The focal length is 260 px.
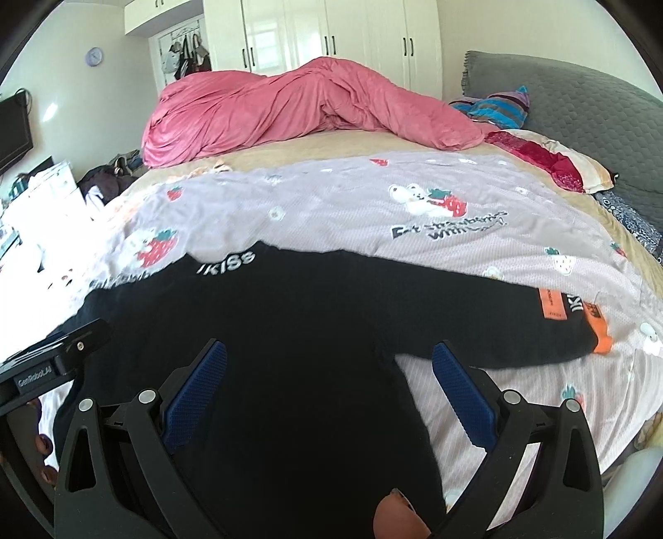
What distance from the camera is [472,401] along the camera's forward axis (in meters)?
0.070

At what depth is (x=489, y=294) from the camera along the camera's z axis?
0.883ft

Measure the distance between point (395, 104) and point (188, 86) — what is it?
3.438 ft

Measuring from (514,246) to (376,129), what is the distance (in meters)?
0.955

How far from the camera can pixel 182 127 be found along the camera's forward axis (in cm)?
91.4

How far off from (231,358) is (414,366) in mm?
180

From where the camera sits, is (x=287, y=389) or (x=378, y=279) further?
(x=378, y=279)

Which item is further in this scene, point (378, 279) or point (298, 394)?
point (378, 279)

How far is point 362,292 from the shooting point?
288 mm

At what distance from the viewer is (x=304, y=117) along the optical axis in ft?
3.250

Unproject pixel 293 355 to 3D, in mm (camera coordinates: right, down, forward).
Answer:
(-35, 80, 235)

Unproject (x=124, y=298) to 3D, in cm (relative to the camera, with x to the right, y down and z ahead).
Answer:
(-32.2, 4.1, 30.1)

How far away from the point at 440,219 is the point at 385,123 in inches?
32.08

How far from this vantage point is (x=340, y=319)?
26.3cm

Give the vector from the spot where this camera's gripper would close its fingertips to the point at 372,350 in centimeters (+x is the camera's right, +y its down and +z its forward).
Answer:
(3.9, 3.7, 9.9)

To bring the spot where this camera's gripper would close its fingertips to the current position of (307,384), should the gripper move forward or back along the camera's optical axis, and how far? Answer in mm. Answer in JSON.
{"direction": "forward", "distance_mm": 80}

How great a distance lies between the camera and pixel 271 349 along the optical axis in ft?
0.796

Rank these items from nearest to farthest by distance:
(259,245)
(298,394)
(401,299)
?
(298,394), (401,299), (259,245)

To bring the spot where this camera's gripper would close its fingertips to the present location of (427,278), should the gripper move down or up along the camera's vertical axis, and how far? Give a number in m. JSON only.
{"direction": "up", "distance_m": 0.029}

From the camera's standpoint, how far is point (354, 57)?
1831mm

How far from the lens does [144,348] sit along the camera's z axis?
24.2 centimetres

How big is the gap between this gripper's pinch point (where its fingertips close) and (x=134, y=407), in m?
0.098

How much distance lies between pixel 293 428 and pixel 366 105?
1228mm

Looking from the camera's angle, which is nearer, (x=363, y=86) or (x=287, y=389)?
(x=287, y=389)

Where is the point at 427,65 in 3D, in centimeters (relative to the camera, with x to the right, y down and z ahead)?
(103.3, -218.7, 187.1)

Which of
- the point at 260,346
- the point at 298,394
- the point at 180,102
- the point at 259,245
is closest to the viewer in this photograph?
the point at 298,394

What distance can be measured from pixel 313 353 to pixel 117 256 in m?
0.478
